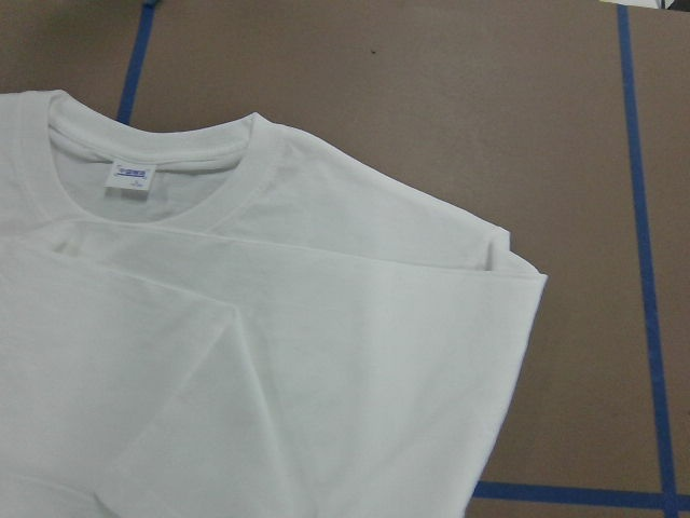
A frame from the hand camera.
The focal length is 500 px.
Depth estimate for point 423,218, please.
Its depth is about 36.7 centimetres.
Depth estimate for point 47,328, please.
Its depth is about 32.6 centimetres.
Depth estimate for point 135,216, please.
Its depth is about 35.5 centimetres.
Depth estimate for point 176,436, please.
Its depth is about 31.0 centimetres.
Depth estimate for point 297,233, please.
Its depth is about 35.8 centimetres.
Depth estimate for point 314,350, please.
Its depth is about 33.4 centimetres.
Distance of point 402,447 from the lens?
Its depth is about 31.8 centimetres.
